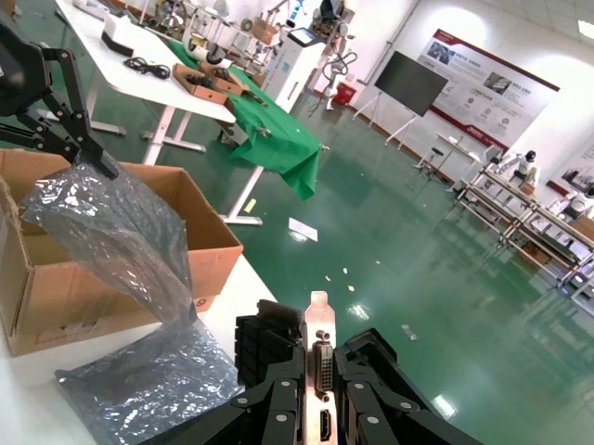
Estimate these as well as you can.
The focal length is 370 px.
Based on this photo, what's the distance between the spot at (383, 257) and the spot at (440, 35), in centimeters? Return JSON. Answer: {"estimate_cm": 526.8}
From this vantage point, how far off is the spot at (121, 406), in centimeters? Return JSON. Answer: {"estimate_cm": 46.6}
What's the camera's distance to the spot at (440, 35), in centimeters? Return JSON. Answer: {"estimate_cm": 646.9}
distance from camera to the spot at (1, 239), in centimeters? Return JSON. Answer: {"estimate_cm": 47.1}
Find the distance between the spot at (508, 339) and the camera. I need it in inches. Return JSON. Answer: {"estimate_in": 123.2}
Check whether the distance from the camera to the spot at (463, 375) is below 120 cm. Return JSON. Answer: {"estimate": false}
